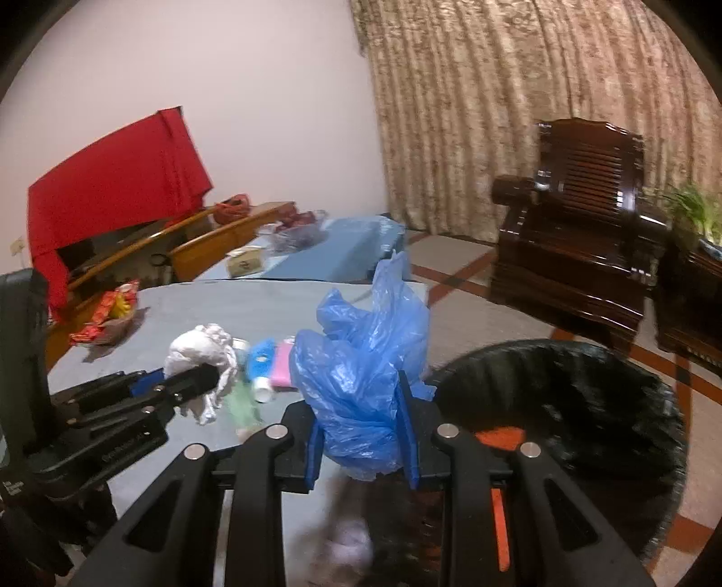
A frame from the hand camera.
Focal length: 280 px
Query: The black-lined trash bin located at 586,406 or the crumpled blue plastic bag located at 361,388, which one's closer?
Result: The crumpled blue plastic bag, by the look of it.
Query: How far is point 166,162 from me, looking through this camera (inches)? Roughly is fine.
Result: Looks like 42 in.
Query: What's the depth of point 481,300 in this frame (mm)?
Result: Close to 1347 mm.
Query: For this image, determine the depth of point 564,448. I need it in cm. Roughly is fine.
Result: 28 cm or so.
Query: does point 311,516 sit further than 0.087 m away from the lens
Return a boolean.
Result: true
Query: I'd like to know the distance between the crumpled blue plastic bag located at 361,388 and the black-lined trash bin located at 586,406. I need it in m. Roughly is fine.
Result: Estimated: 0.34 m.
